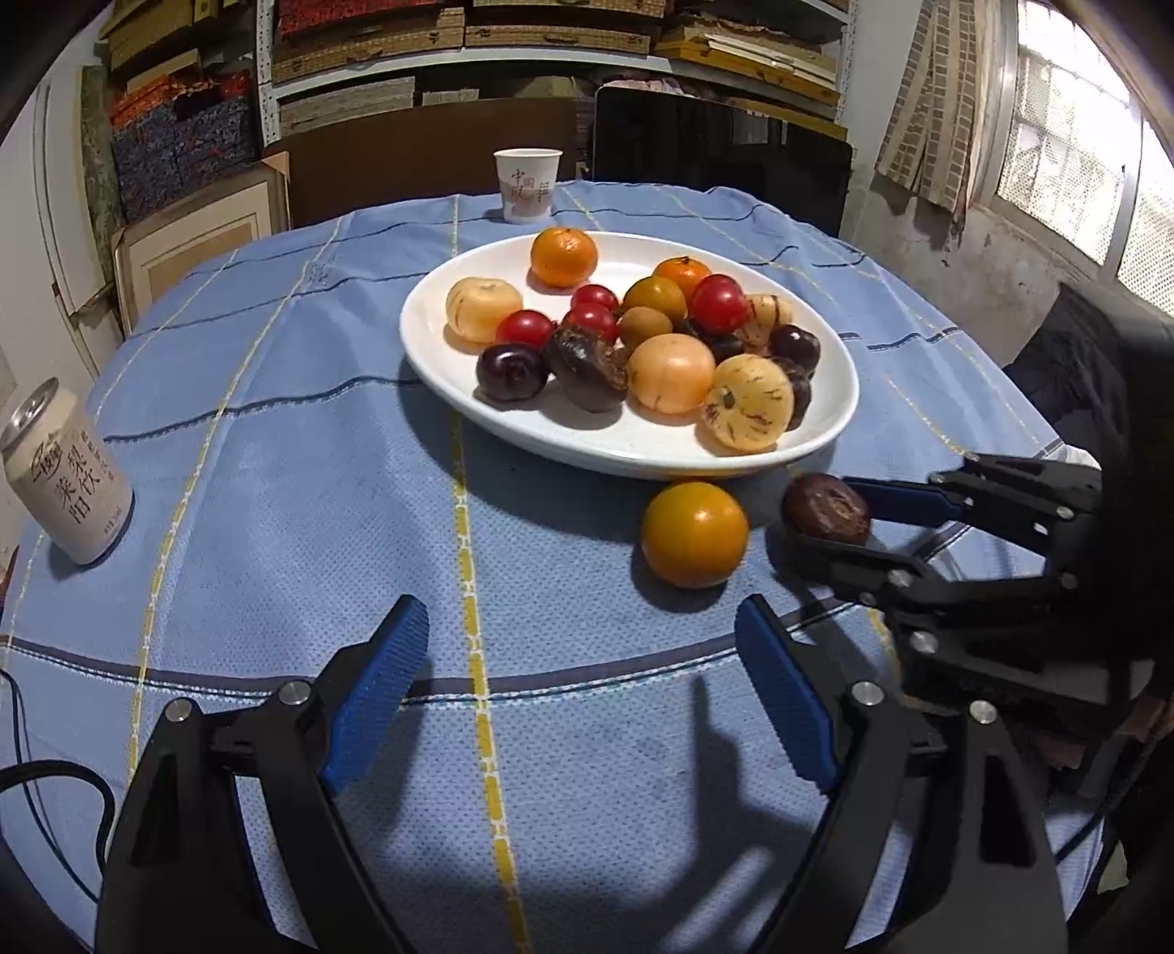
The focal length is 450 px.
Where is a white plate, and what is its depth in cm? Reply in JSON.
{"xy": [572, 445], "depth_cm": 15.1}
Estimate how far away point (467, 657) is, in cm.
13.8
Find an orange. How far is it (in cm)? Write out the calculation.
Location: (695, 531)
Edge pixels: (681, 587), (707, 482)
Size in pixels = √((707 - 681)² + (587 - 482)²) = 108 px
Real size ≈ 3.6 cm
Distance from the camera = focal length × real size / size in pixels = 450 × 3.6 / 108 = 15.0 cm
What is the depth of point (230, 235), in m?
0.811
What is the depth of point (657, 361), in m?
0.197
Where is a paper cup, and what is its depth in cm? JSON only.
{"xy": [527, 173], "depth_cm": 39.0}
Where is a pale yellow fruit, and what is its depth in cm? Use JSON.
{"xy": [478, 303], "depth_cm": 21.8}
